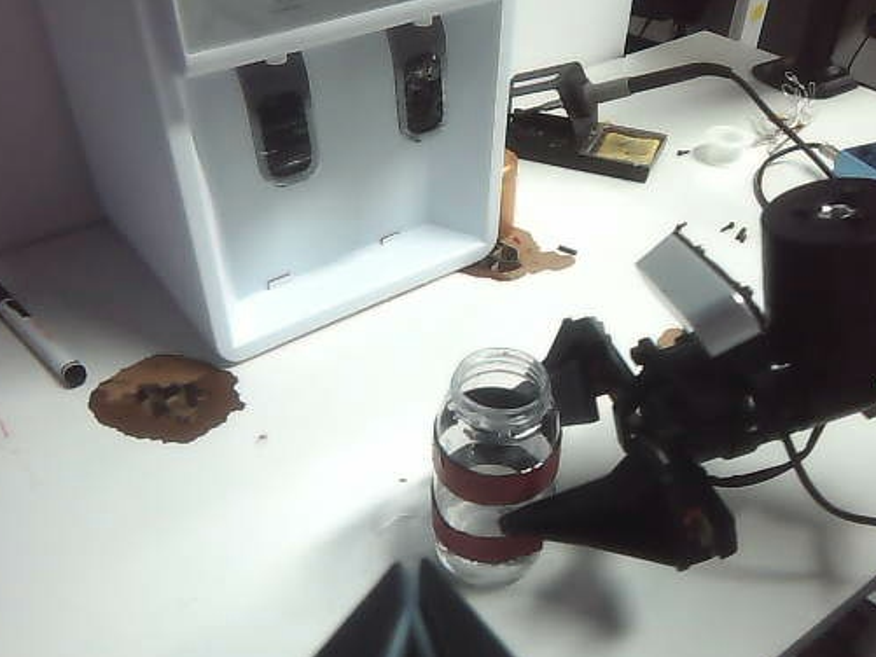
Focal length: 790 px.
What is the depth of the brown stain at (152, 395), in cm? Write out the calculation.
True span ≈ 10.9 cm
Endpoints: (96, 388), (242, 408)
Span in pixels = √((242 − 96)² + (408 − 388)²) = 147 px
Distance = focal length × true span ÷ span in pixels = 790 × 10.9 ÷ 147 = 58.6 cm
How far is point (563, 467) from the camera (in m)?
0.495
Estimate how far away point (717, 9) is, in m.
1.873
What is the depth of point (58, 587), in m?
0.447
